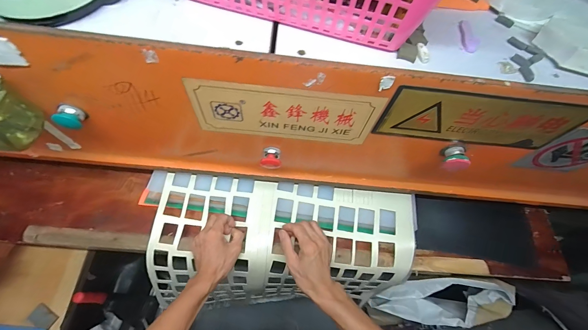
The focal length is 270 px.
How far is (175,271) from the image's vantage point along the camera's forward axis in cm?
58.4

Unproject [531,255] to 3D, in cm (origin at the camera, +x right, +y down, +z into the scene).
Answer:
(57.6, 22.0, 66.1)

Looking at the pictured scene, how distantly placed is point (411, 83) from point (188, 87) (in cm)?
28.6

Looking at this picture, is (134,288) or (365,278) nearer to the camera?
(365,278)

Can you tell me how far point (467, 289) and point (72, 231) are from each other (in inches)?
54.86

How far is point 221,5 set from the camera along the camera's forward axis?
0.351m

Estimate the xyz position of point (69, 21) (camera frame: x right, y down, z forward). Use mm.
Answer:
(-264, -169, 321)

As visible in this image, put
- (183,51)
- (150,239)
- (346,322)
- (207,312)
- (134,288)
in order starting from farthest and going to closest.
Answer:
(207,312), (134,288), (150,239), (346,322), (183,51)

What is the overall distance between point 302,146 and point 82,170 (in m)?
0.519

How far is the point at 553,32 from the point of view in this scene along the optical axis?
1.162 ft

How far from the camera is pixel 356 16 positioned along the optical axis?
0.311 m

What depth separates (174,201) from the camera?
0.605 m

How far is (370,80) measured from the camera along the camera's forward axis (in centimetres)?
33.1

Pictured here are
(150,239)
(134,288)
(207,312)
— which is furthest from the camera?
(207,312)

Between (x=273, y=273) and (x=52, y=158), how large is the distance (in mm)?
521

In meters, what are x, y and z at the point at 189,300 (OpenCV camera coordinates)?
(-0.176, 0.229, 0.459)

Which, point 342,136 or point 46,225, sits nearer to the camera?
point 342,136

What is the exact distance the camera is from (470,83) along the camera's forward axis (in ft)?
1.077

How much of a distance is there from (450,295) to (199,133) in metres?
1.252

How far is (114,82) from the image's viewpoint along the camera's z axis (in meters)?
0.362

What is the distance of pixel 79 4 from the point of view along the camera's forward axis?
315 mm

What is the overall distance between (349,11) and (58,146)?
0.612 metres
